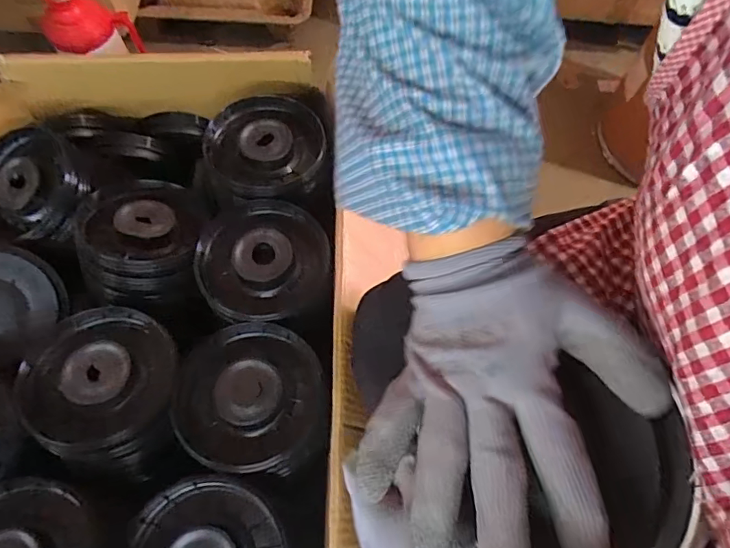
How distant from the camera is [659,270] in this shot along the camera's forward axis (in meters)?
0.205

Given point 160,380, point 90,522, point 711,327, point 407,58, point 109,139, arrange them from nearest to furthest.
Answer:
point 711,327, point 407,58, point 90,522, point 160,380, point 109,139

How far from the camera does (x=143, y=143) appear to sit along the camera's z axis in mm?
679

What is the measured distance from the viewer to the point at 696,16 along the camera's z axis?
0.597 ft

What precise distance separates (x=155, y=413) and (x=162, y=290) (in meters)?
0.131

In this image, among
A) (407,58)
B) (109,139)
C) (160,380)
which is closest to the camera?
(407,58)

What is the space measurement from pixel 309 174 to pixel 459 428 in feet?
1.362

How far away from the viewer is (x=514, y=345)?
0.769 feet

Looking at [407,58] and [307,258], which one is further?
[307,258]

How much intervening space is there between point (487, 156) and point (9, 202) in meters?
0.581

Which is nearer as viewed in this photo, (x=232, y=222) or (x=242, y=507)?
(x=242, y=507)

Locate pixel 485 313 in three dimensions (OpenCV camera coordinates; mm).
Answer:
(59, 19, 244)

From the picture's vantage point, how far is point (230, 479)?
0.450 m

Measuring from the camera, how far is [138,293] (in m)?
0.536

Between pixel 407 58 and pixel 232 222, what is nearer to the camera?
pixel 407 58

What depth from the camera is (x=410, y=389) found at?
10.17 inches

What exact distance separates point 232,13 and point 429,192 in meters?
1.597

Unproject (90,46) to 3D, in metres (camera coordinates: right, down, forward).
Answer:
(-0.675, -0.559, 1.246)

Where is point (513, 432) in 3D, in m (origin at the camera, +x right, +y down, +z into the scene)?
(0.066, 0.071, 0.222)

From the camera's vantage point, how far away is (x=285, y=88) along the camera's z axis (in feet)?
2.235

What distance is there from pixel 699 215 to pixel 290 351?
0.394 m

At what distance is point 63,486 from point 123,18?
1.233 meters

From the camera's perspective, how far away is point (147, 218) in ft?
1.835
